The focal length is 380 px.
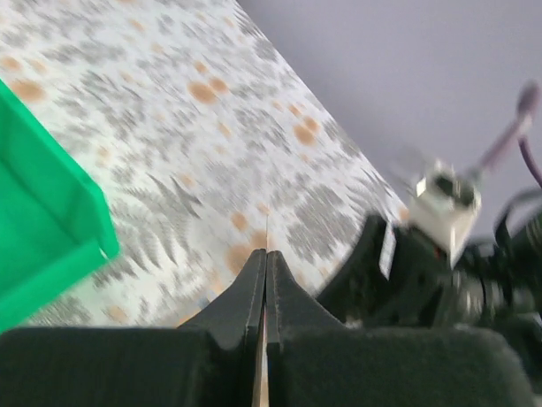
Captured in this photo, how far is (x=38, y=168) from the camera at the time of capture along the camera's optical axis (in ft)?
1.06

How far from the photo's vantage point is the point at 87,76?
0.46 m

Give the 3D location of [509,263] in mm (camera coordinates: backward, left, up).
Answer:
(-274, -175, -44)

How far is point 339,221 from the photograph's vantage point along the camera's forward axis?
577 mm

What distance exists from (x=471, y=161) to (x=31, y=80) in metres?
0.67

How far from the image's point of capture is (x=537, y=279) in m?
0.26

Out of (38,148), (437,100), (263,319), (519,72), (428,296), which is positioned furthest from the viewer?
(437,100)

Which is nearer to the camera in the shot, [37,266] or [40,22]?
[37,266]

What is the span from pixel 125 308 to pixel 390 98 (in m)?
0.58

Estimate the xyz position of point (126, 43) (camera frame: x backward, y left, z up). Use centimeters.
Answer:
(-52.7, 19.9, 22.1)

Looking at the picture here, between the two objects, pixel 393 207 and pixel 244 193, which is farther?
pixel 393 207

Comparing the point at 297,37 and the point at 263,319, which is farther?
the point at 297,37

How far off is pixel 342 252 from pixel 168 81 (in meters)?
0.34

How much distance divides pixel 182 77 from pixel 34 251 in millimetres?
327

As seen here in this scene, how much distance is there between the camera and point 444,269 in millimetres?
241

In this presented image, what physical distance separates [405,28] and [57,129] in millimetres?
563

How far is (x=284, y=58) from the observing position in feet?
2.44

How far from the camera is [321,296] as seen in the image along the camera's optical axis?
0.31 m

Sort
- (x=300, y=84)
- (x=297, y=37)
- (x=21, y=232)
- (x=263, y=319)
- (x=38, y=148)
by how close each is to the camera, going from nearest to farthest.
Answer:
(x=263, y=319), (x=38, y=148), (x=21, y=232), (x=300, y=84), (x=297, y=37)

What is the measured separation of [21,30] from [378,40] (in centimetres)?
54.5

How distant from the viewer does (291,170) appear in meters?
0.58

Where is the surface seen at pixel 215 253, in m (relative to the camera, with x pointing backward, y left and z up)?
(-0.431, 0.063, -0.057)

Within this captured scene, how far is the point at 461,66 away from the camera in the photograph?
62.0 cm
